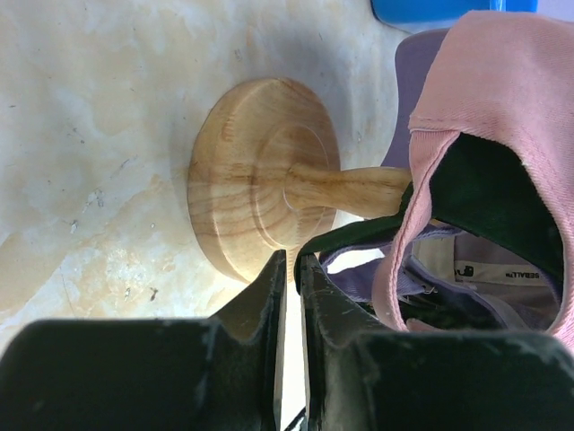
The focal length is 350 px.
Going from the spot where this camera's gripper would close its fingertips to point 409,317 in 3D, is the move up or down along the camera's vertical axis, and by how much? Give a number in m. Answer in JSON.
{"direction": "down", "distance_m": 0.036}

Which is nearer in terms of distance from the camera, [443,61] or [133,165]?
[443,61]

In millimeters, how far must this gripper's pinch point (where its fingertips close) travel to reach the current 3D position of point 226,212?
78

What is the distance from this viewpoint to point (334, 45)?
0.321 m

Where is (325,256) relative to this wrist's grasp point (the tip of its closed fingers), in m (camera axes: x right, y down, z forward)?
(0.015, 0.000, 0.021)

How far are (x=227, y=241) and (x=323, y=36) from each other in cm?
20.5

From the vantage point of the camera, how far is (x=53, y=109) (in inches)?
5.97

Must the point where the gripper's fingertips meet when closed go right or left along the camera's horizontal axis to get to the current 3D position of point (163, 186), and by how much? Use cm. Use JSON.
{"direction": "left", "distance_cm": 7.4}

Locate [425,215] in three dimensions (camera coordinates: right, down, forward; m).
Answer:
(0.061, 0.000, 0.160)

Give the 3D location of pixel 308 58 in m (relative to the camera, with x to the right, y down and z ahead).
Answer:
(0.015, -0.132, 0.292)

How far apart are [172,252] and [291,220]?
0.290 feet

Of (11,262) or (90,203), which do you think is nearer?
(11,262)

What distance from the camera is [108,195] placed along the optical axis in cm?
17.6

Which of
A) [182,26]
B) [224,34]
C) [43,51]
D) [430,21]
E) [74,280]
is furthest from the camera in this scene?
[430,21]

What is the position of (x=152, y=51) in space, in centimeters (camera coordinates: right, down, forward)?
(-7.3, -8.7, 18.4)

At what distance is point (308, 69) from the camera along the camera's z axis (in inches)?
11.54

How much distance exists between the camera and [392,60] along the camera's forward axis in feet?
1.390

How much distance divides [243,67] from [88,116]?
110mm

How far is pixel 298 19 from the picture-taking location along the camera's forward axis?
10.81 inches

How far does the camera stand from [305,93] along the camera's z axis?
259 millimetres

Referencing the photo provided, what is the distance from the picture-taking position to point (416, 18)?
0.343 m

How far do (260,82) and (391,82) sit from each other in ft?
0.860

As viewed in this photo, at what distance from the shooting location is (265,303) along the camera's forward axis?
0.298ft

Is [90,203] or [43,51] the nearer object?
[43,51]

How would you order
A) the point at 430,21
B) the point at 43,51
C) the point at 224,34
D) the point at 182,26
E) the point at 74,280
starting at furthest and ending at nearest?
the point at 430,21 > the point at 224,34 > the point at 182,26 > the point at 74,280 > the point at 43,51

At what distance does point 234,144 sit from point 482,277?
0.578ft

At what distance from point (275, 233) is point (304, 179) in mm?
43
